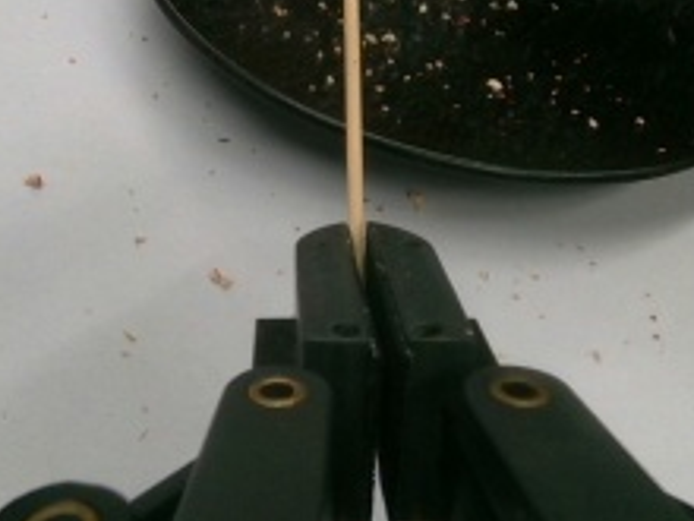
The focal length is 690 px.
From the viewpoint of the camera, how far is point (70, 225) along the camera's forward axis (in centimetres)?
15.9

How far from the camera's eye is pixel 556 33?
226 millimetres

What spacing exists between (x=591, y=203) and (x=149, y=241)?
0.119 meters

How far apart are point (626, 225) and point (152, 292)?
0.414 ft

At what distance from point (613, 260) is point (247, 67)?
10.6cm

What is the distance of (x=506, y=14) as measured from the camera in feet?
0.747

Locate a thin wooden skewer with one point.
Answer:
(348, 55)

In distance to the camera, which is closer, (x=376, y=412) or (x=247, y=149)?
(x=376, y=412)

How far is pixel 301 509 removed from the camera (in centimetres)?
5.3

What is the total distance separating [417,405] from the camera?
0.075 m

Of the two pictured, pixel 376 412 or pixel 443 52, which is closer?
pixel 376 412

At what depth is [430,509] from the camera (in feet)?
0.258

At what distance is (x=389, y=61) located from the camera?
0.199 metres

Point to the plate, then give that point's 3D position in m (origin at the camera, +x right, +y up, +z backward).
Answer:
[566, 67], at (0.066, 0.059, -0.213)

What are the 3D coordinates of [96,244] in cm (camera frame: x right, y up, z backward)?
(-5.9, 0.4, -15.7)

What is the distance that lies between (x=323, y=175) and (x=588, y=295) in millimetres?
73

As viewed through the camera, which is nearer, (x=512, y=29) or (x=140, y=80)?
(x=140, y=80)

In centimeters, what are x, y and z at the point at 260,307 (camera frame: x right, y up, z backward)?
(-2.0, -1.1, -15.6)

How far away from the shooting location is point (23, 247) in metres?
0.153
